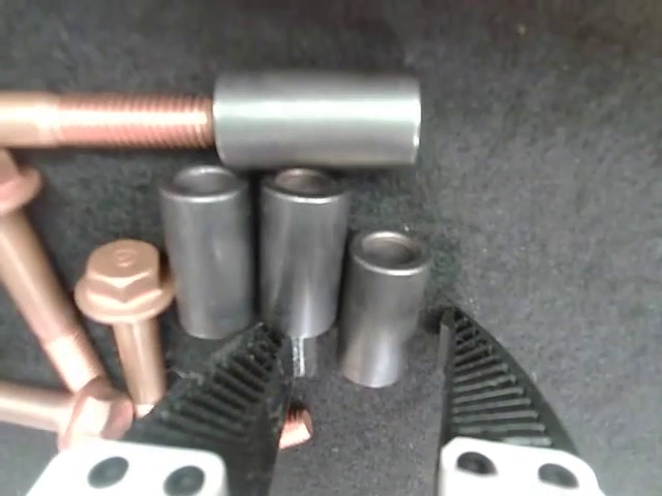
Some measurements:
the bolts at (130, 310) distance from the end sleeve at (385, 306) - 5.8 centimeters
the end sleeve at (385, 306) depth - 10.7 centimeters
the bolts at (130, 310) camera depth - 10.7 centimeters
3D distance between pixel (37, 384) and pixel (222, 293) - 7.9 centimeters
camera range to pixel (222, 293) - 10.7 centimeters
